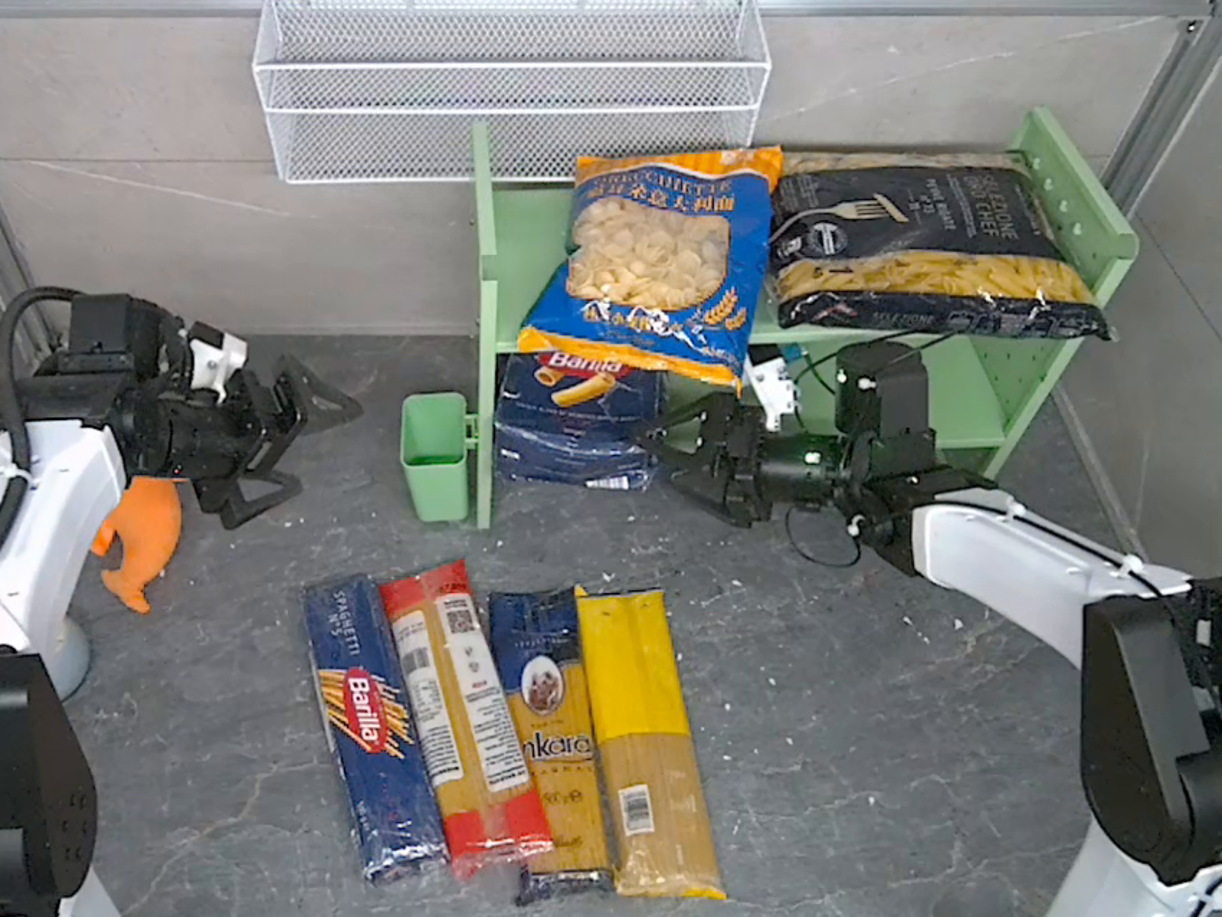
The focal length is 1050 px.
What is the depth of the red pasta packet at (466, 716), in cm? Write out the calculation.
Opposite edges: (430, 572), (502, 860)
Physical span ~ 26.4 cm
Span in the image = sqrt((502 - 430)**2 + (860 - 572)**2) = 297 px
Distance = focal length * physical span / span in the image = 1050 * 26.4 / 297 = 93.3 cm
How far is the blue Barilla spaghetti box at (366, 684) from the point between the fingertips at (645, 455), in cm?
31.1
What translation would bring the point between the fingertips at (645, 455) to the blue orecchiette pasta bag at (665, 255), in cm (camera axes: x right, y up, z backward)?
0.7, 15.9, 5.9
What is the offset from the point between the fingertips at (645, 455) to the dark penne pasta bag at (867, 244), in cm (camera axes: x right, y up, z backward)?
17.0, 17.0, 4.6
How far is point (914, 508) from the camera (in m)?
0.70
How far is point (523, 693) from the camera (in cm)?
91.9
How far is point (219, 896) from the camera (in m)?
0.83
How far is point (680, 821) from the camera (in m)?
0.85
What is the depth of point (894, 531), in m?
0.72
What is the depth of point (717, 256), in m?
0.84
